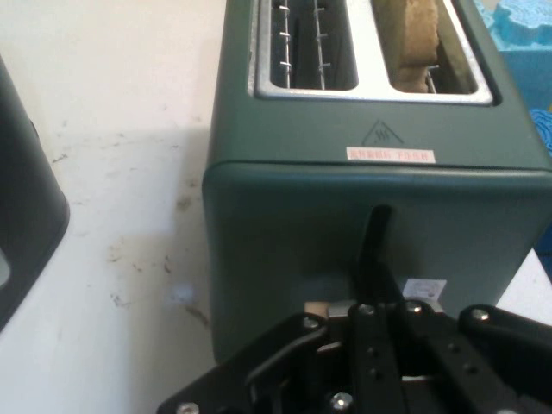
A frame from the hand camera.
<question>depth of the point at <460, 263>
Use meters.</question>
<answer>0.205 m</answer>
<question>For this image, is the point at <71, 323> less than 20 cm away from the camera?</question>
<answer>No</answer>
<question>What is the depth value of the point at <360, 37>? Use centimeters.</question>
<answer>22.8 cm</answer>
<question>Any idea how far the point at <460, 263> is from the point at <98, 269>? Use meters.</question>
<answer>0.225 m</answer>
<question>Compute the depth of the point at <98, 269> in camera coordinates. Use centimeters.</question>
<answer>33.2 cm</answer>
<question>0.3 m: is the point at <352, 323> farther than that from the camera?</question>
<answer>No</answer>
